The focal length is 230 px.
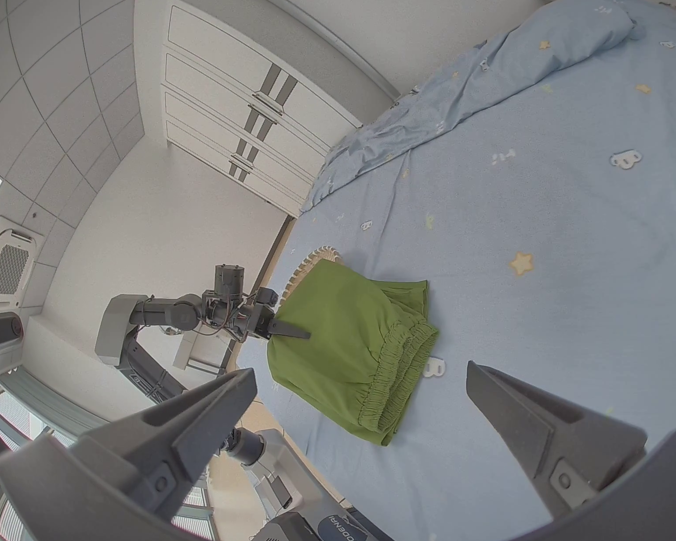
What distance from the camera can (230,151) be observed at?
6.177 ft

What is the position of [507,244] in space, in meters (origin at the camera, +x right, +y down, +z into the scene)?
(0.254, -0.038, 0.287)

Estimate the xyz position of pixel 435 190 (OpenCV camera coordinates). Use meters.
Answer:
(0.224, -0.183, 0.480)

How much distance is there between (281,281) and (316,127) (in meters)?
1.05

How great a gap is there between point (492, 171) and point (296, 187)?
77.70 inches

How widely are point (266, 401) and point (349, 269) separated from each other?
21.98 inches

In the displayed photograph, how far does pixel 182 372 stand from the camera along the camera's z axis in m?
2.85

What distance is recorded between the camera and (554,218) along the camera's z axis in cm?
23.5

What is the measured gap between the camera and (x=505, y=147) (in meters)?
0.35

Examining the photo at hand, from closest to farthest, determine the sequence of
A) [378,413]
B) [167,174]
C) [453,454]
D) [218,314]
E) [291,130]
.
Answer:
[453,454] → [378,413] → [218,314] → [291,130] → [167,174]

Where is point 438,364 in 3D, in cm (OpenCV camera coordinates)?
(14.6, 13.9, 30.3)

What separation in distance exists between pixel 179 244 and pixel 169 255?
223 millimetres

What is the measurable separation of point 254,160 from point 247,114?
0.53 meters

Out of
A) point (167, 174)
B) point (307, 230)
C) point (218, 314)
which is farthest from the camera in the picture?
point (167, 174)

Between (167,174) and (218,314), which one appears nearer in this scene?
(218,314)

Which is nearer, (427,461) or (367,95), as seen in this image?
(427,461)

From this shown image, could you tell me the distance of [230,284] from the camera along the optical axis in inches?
15.97

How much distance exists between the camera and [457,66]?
0.52 metres

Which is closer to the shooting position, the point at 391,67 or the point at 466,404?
the point at 466,404

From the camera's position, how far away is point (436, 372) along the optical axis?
0.983 ft

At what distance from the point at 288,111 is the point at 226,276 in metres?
1.39

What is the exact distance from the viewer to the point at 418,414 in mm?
287

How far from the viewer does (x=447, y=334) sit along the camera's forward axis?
314 mm
